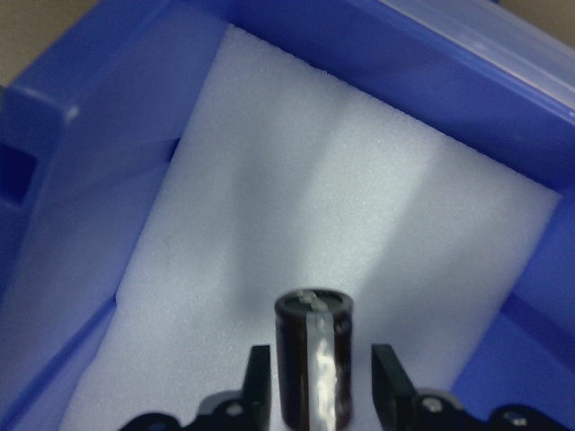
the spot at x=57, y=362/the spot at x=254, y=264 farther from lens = spot at x=254, y=264
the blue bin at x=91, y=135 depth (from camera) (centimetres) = 11
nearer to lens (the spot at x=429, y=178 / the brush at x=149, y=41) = Not in frame.
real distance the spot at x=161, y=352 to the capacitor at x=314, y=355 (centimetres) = 11
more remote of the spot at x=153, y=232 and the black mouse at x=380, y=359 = Black mouse not found.
